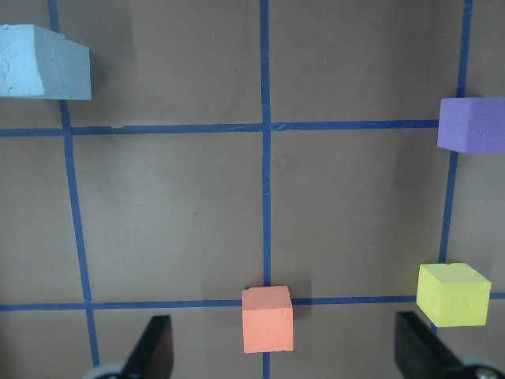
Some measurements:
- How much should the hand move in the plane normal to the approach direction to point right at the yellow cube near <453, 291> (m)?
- The gripper should go 0.226 m to the right and 0.090 m down.
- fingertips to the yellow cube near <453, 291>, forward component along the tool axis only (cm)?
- 27.0 cm or so.
